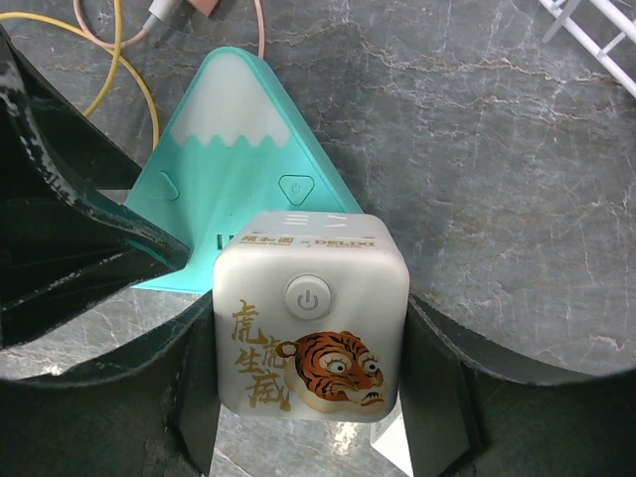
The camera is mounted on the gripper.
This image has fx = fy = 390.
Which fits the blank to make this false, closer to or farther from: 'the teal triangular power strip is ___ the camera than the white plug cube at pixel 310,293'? Closer to
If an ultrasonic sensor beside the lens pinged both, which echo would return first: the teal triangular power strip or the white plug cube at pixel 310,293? The white plug cube
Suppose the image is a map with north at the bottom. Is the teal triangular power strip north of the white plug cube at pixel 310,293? No
